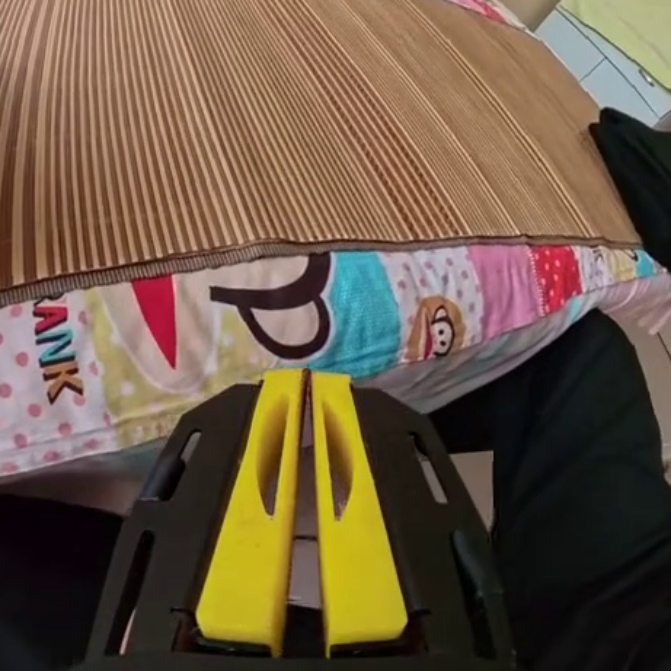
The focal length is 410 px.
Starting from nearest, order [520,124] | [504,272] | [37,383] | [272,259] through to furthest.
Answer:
[37,383] < [272,259] < [504,272] < [520,124]

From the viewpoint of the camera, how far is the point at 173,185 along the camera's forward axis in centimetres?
35.9

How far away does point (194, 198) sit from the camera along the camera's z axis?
360mm

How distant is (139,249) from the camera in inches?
12.47

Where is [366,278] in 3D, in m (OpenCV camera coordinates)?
(0.030, -0.056, 0.406)

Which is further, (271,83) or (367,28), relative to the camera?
(367,28)

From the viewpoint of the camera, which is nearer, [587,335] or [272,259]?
[272,259]

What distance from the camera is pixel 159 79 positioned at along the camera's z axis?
41.9cm

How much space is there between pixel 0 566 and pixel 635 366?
0.82 metres

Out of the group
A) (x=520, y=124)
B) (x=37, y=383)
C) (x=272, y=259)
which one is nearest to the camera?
(x=37, y=383)

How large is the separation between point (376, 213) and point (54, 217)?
1.063 ft

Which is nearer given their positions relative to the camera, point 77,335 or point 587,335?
point 77,335

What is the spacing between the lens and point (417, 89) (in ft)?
2.13

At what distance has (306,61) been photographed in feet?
1.83

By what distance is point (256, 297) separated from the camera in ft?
1.14

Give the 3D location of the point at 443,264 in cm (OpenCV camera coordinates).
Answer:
(12.4, -8.3, 46.7)

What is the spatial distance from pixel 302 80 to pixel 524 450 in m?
0.61

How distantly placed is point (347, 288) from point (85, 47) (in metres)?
0.47

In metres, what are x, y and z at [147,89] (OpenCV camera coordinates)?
(-0.210, -0.291, 0.403)

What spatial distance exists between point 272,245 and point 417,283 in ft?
0.53

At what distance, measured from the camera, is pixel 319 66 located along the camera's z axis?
0.56m

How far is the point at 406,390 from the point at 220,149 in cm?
34.7

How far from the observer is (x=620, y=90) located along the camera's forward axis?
183.4 centimetres
